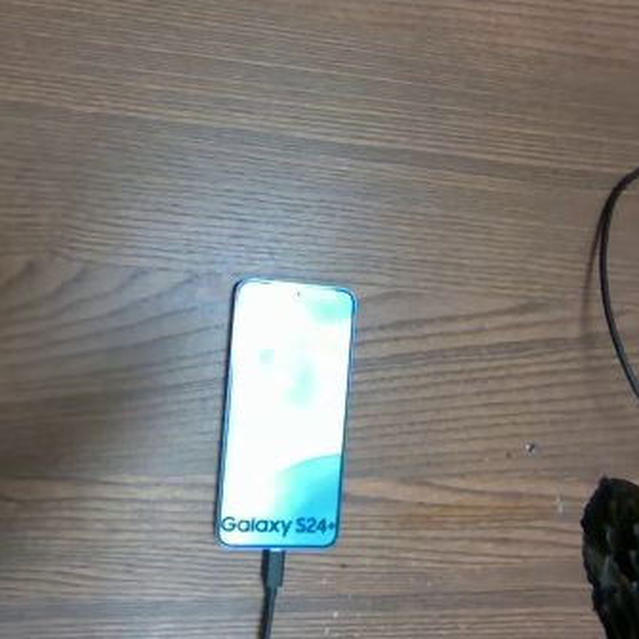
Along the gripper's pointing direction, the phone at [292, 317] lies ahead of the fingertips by 260 millimeters.
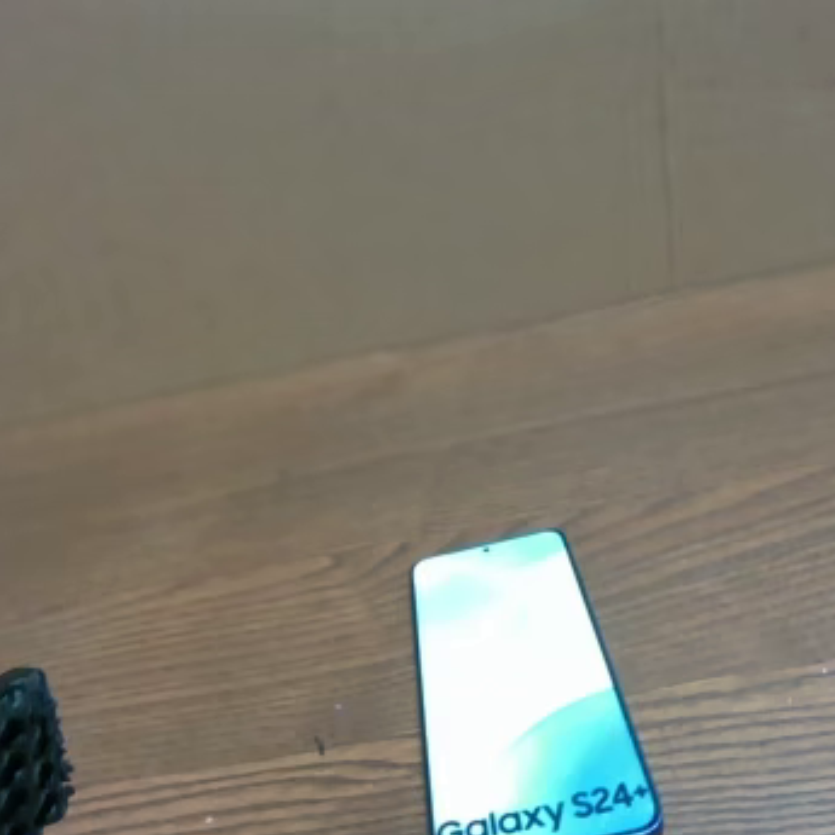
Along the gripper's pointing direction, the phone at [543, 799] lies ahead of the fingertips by 111 millimeters.
